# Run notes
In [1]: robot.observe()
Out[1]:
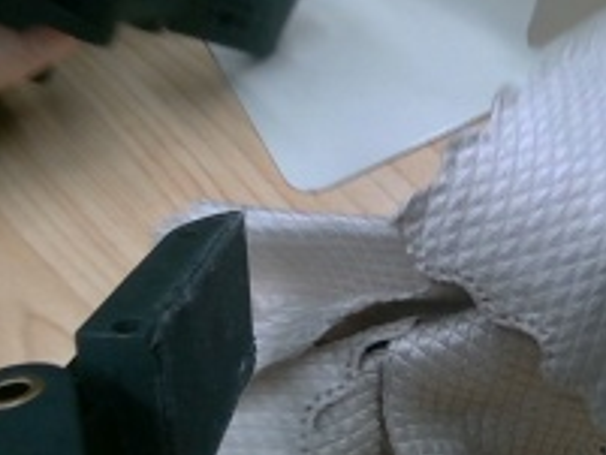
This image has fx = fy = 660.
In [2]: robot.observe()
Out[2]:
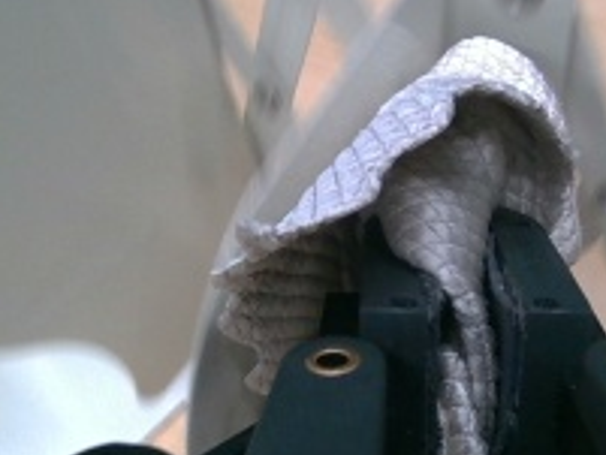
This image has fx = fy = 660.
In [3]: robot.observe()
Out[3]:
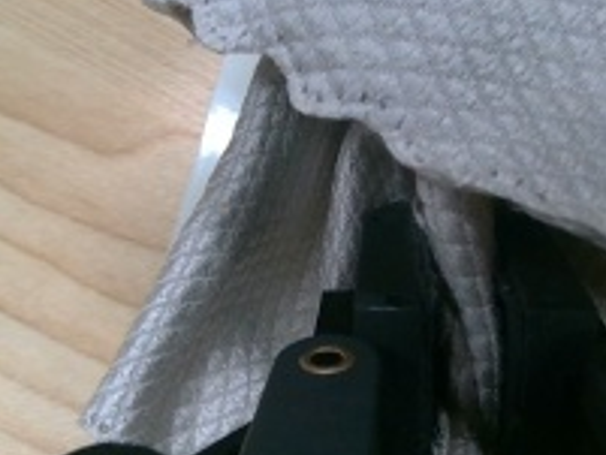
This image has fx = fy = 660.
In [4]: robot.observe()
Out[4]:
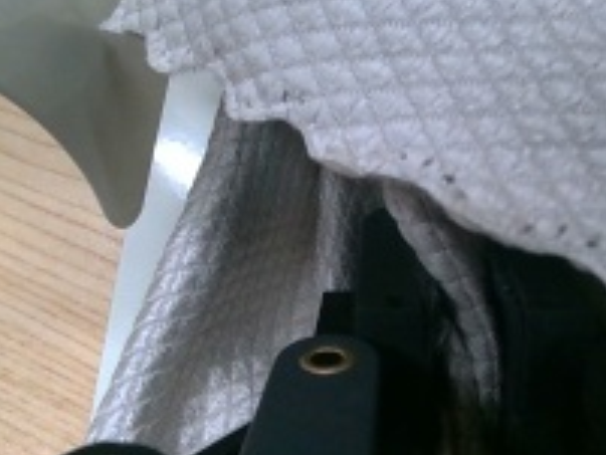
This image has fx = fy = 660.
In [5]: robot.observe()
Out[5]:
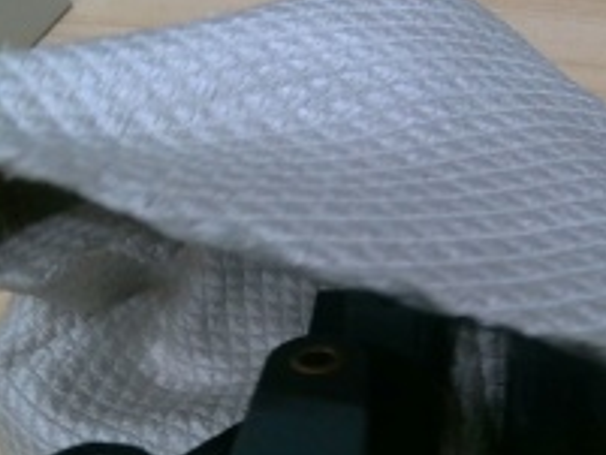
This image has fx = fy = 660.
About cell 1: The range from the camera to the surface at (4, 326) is 7 inches.
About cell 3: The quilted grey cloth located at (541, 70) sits 3 inches from the camera.
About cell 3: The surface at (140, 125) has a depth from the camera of 5 inches.
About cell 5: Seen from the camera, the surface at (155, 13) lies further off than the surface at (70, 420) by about 3 inches.
